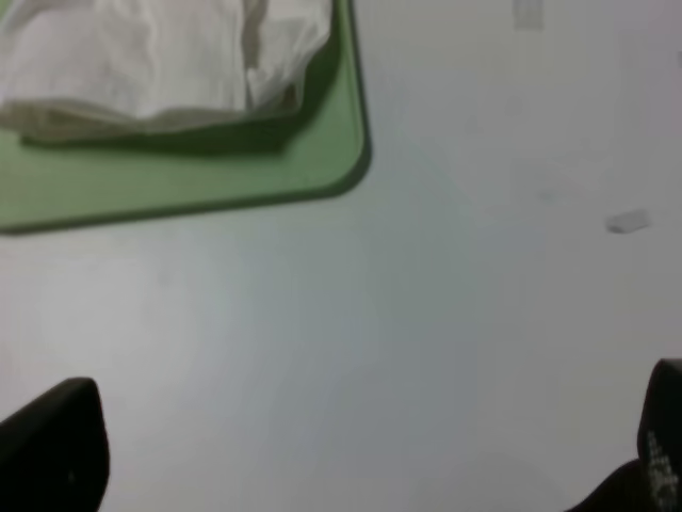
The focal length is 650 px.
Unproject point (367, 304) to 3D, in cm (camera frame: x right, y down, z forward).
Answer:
(1.7, 3.2, 39.7)

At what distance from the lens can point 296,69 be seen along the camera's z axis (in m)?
0.397

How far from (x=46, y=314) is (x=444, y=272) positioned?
24.5 cm

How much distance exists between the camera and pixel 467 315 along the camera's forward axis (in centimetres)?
39.4

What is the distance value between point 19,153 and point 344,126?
210 mm

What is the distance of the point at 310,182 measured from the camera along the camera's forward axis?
1.352ft

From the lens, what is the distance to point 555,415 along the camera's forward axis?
0.380m

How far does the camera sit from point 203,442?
0.378 m

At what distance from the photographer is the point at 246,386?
38.5 cm

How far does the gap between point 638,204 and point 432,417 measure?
18.6cm

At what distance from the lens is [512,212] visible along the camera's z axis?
0.409m

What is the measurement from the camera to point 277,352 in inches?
15.36

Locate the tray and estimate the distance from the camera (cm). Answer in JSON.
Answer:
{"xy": [214, 182], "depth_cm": 41.4}

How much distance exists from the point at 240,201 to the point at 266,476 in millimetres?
167

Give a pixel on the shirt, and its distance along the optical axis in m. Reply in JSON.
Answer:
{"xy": [159, 59], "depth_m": 0.380}

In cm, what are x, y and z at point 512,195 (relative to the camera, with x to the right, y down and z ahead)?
(10.9, -3.6, 41.2)
